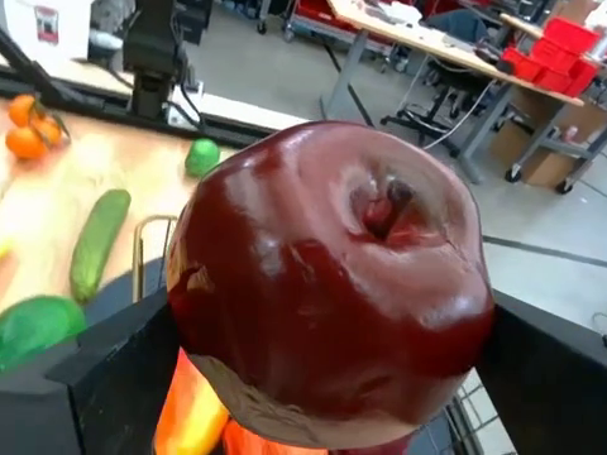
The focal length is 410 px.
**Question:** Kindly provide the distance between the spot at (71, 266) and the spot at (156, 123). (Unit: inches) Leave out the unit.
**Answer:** 12.7

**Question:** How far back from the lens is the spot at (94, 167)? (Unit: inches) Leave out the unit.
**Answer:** 21.0

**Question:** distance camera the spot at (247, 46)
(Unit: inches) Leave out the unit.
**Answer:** 141.3

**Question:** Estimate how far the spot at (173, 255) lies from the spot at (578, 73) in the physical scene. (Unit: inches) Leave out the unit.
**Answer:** 125.7

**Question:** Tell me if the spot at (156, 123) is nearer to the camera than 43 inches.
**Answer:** yes

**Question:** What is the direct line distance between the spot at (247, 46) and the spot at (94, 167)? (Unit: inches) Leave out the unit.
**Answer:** 134.7

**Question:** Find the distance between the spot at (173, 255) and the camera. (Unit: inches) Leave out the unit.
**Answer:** 3.6

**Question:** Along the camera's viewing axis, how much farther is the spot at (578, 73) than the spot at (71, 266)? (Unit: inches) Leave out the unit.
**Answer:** 87.5

